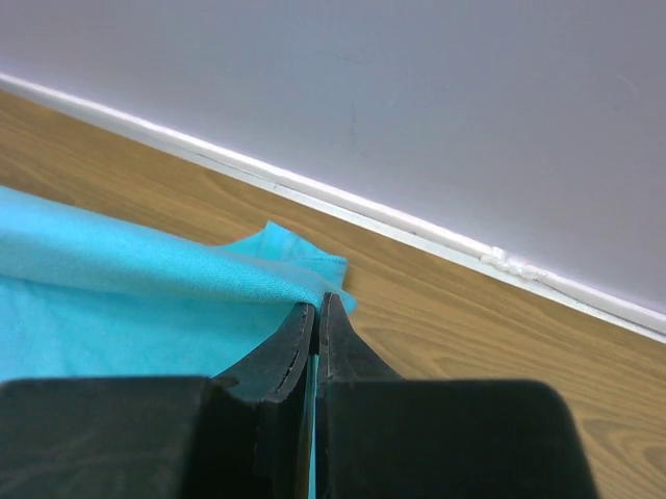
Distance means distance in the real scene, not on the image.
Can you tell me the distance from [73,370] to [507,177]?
0.266 m

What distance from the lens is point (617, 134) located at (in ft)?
0.575

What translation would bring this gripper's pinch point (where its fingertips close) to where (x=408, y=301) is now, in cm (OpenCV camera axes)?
(5.0, 1.1, 10.5)

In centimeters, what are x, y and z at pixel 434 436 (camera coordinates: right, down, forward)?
(0.7, 1.4, 3.1)

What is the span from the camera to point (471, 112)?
200mm

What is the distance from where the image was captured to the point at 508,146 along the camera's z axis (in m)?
0.206

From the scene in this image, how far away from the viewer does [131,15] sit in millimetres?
253

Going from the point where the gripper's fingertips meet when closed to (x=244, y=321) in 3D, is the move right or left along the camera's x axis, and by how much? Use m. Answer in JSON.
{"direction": "left", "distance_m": 0.048}

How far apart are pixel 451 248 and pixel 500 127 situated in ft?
0.310

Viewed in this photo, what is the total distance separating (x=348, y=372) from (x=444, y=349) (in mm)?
172

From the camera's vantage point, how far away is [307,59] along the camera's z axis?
220 mm

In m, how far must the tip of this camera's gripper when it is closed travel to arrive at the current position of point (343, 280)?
0.116

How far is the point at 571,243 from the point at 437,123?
10.9 centimetres

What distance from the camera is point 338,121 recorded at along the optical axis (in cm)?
24.8

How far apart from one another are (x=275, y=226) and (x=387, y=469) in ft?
0.859

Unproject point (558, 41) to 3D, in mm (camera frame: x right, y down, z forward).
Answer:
(86, -81, 156)

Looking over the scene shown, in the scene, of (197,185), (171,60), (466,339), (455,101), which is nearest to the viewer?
(455,101)

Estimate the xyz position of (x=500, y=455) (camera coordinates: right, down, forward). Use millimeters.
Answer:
(12, 15, 30)

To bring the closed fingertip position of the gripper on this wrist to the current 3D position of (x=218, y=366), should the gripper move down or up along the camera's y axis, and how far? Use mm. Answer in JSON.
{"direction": "down", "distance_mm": 46}

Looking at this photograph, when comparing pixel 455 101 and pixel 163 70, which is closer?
pixel 455 101

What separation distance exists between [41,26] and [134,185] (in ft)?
0.449

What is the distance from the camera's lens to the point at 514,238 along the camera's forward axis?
25.8 centimetres

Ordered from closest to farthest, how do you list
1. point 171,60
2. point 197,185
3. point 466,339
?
point 466,339 < point 171,60 < point 197,185

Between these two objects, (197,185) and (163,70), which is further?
(197,185)

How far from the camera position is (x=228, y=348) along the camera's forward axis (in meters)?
0.236

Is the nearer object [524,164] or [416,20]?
[416,20]

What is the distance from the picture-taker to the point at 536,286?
0.835 feet
